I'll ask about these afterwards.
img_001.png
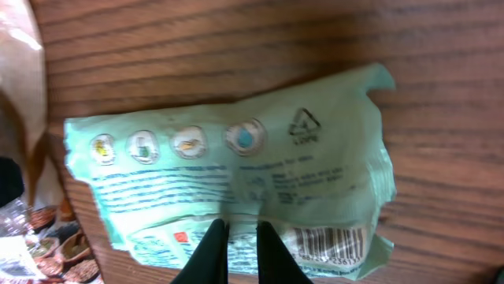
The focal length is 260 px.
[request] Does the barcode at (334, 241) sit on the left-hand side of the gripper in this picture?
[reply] No
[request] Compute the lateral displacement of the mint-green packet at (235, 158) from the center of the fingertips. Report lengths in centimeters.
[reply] 0.5 cm left
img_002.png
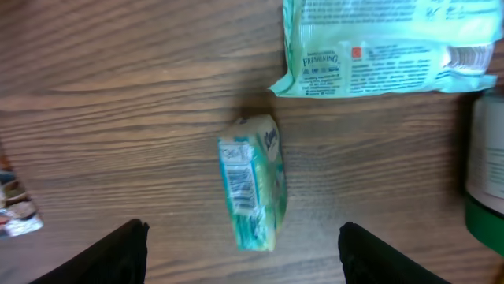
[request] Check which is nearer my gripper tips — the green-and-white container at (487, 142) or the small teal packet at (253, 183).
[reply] The small teal packet
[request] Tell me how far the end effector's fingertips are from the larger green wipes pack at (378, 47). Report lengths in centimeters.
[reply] About 11.7 cm
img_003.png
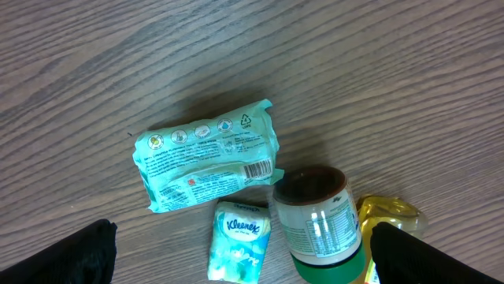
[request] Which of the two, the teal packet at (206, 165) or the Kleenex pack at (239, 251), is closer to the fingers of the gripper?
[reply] The teal packet
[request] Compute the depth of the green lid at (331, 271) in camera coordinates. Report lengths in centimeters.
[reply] About 20.7 cm
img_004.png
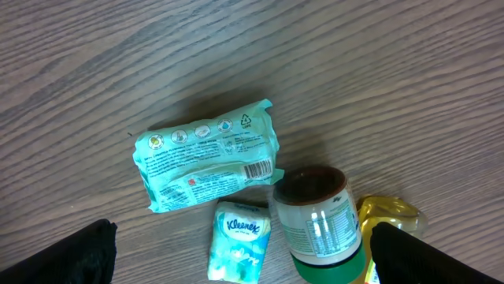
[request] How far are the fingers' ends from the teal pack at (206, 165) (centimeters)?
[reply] About 13.0 cm
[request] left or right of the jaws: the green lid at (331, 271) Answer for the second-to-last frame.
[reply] Right
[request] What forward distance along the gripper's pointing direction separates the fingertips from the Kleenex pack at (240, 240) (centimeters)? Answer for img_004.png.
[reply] About 10.3 cm
